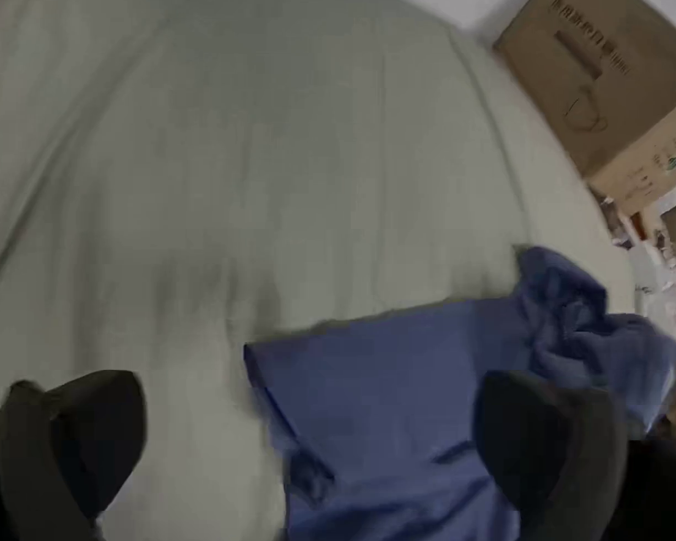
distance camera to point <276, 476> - 14.5 cm.
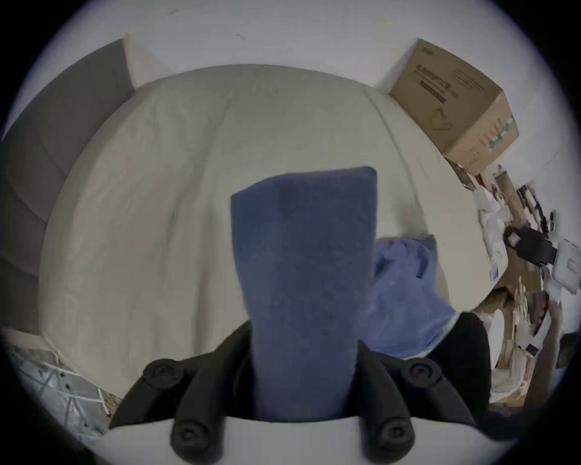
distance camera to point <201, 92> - 37.5 cm.
